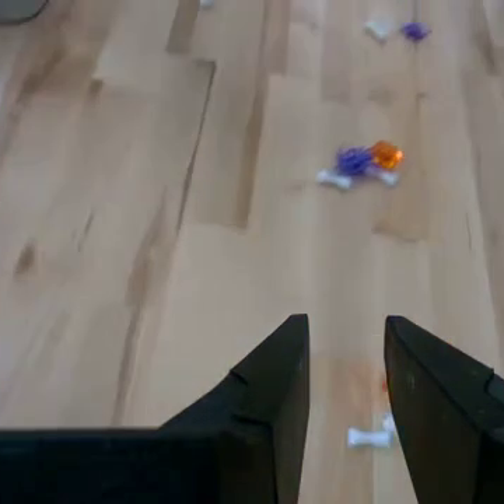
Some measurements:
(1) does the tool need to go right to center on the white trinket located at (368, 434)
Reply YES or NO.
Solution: YES
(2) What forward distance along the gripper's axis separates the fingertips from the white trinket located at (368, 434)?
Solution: Roughly 11.4 cm ahead of the tips.
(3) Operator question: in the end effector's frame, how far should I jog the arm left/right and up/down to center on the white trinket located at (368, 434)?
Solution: Go 2.5 cm right and 13.1 cm down.
